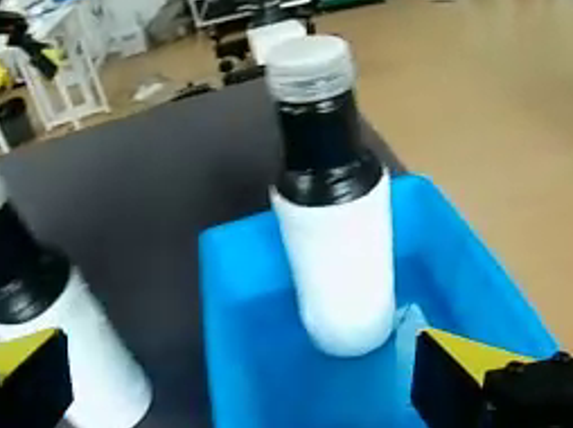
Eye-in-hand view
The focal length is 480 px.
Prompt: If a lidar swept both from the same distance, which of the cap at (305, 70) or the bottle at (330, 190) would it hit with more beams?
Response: the bottle

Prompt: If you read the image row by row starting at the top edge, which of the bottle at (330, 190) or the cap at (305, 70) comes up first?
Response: the cap

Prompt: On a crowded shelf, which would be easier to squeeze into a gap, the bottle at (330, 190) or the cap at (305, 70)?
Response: the cap

